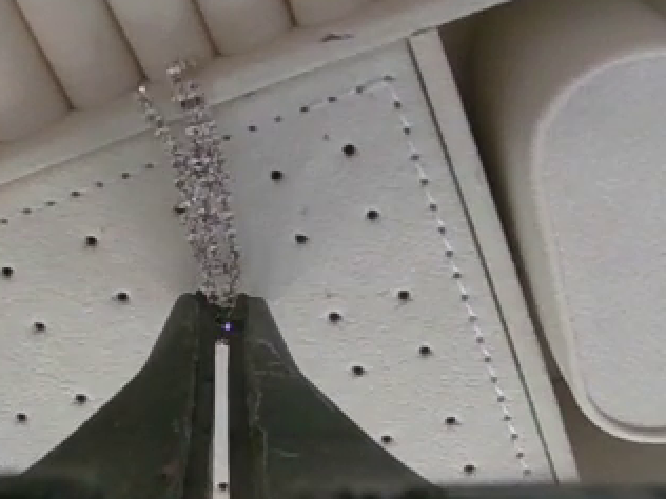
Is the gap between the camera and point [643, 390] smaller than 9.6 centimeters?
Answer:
no
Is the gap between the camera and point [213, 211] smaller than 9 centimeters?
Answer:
no
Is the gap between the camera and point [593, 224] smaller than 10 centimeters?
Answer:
no
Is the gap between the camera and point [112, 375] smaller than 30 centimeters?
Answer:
yes
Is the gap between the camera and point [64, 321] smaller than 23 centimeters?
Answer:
yes
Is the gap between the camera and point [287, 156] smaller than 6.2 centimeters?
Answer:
no
